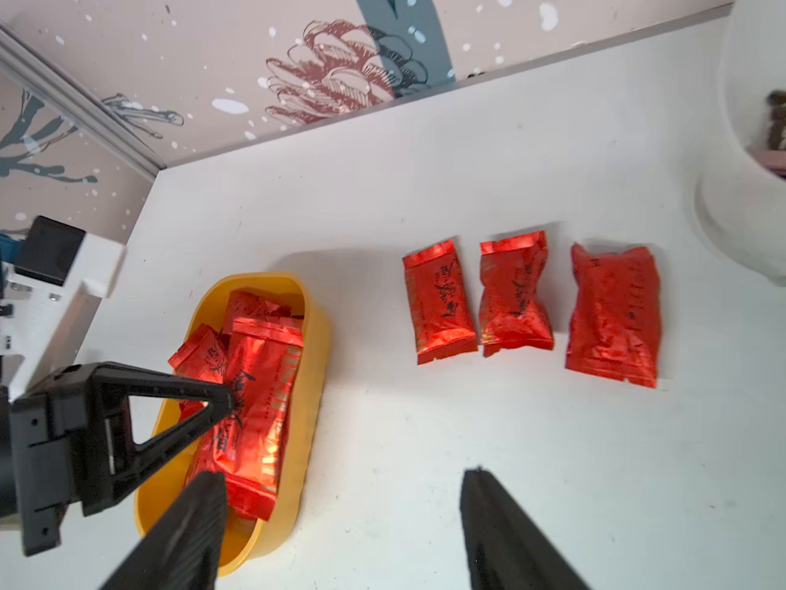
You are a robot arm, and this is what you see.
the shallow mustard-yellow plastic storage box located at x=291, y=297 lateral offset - 5 cm left
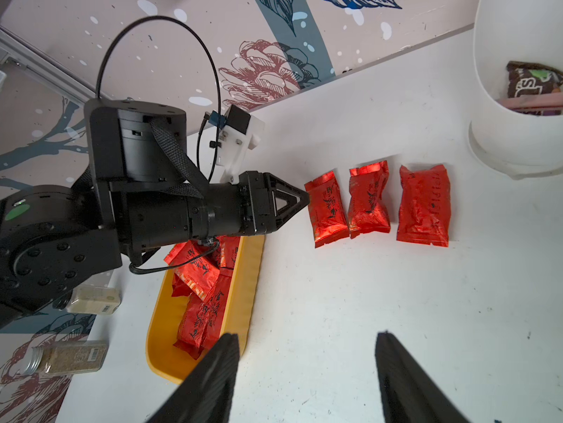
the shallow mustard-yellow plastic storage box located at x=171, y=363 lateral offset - 20 cm left
